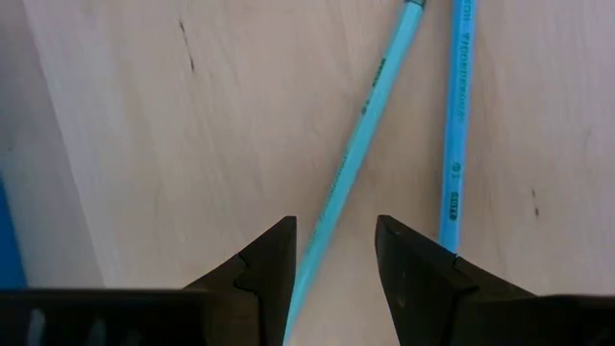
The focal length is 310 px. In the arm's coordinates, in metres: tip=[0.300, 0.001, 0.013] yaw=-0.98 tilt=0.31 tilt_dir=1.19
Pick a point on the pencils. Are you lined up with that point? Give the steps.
Pencils: pixel (351, 167)
Where the gripper would land: (343, 216)
Error right in the picture ≈ 0.003 m
Error up in the picture ≈ 0.021 m
Picture right, in the arm's axes = (cos(yaw), sin(yaw)) = (cos(-0.98), sin(-0.98)) = (0.557, -0.830)
Picture up, in the arm's axes = (-sin(yaw), cos(yaw)) = (0.830, 0.557)
Move = error right * picture right + error up * picture up = 0.003 * (0.557, -0.830) + 0.021 * (0.830, 0.557) = (0.019, 0.009) m
New position = tip + move = (0.300, 0.001) + (0.019, 0.009) = (0.319, 0.010) m
Length of the move = sqrt(0.019^2 + 0.009^2) = 0.021 m
Lined up (within 0.02 m)? 0.021 >= 0.02, so no
